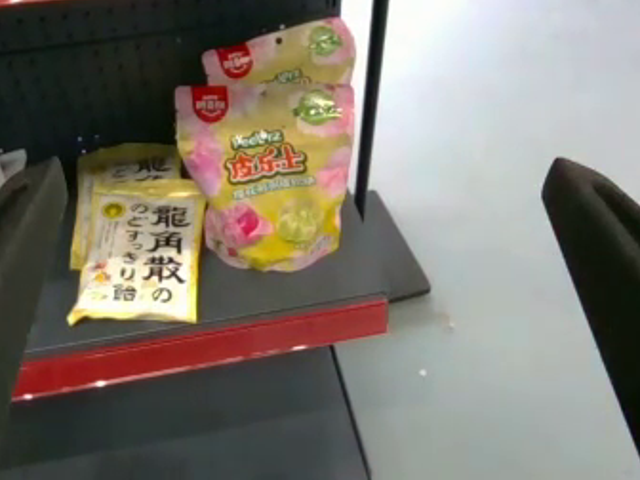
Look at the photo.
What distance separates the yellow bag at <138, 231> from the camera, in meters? 0.684 m
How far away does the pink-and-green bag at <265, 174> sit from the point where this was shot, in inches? 24.3 in
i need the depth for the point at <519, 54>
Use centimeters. 188.8 cm
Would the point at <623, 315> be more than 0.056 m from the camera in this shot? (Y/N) Y
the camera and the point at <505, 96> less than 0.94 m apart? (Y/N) N
